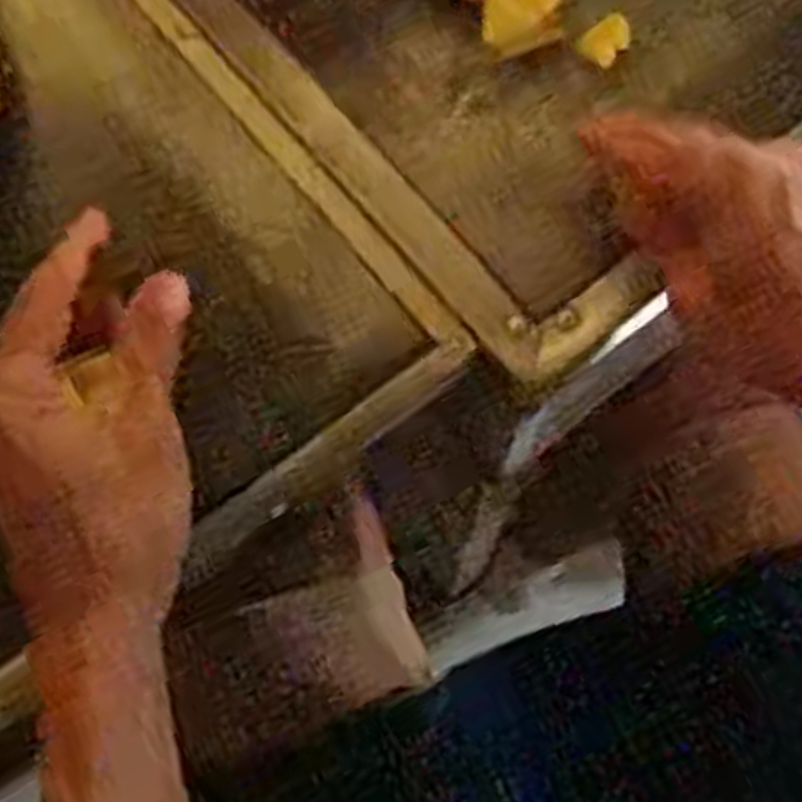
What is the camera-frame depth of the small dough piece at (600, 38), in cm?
53.6
